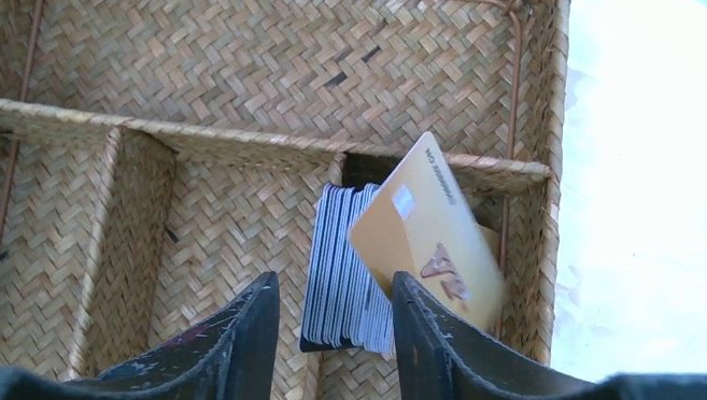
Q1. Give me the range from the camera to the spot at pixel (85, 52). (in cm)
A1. 24.0 cm

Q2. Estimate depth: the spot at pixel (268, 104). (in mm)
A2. 237 mm

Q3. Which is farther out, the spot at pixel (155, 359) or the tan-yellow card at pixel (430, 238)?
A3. The tan-yellow card at pixel (430, 238)

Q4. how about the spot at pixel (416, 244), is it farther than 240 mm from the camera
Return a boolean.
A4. False

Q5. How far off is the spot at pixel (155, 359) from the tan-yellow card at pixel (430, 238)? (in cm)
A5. 10.1 cm

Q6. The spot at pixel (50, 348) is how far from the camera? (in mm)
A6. 219 mm

